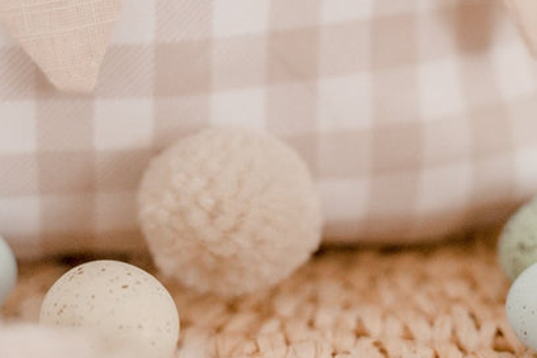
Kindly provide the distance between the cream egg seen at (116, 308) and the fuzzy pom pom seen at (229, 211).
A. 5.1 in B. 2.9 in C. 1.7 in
C.
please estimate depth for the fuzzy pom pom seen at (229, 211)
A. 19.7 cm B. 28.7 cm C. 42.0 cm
C.
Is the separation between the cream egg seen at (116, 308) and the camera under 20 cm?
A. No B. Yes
A.
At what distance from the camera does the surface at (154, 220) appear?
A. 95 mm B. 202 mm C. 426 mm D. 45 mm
C.
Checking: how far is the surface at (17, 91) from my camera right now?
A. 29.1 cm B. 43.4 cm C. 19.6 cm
B.
